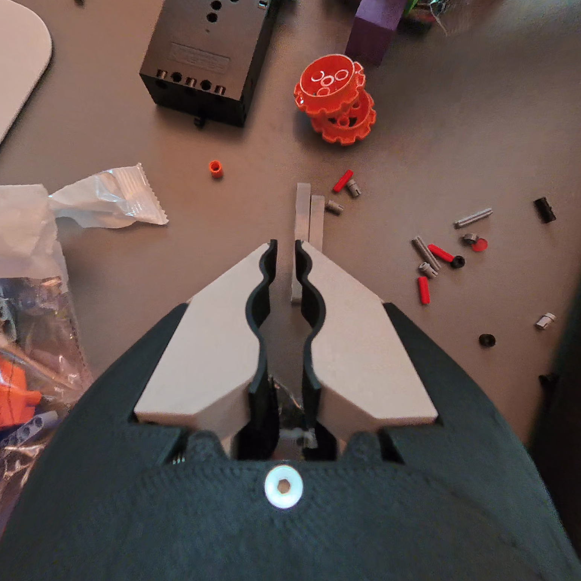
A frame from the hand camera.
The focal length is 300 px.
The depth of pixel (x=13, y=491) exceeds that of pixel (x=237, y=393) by 7.6 centimetres.
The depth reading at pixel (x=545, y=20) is 20.2 centimetres.
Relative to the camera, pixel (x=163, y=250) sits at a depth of 17.5 centimetres.
